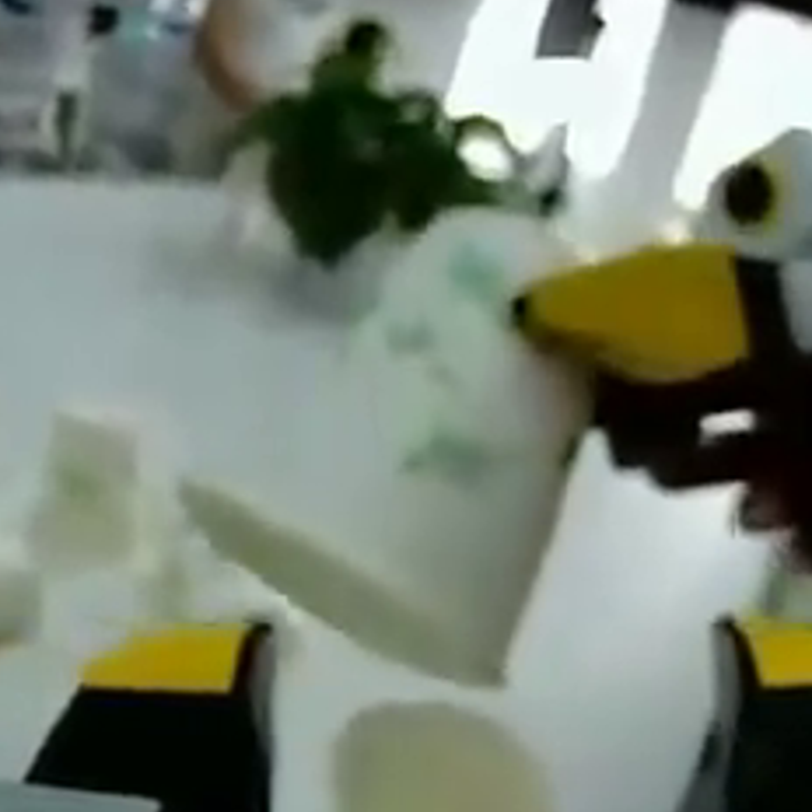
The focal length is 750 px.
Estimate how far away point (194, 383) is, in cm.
58.8
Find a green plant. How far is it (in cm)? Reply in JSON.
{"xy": [365, 162], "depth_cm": 80.9}
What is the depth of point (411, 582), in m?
0.122
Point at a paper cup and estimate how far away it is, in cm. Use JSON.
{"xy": [404, 530], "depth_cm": 12.3}
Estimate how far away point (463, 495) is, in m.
0.129
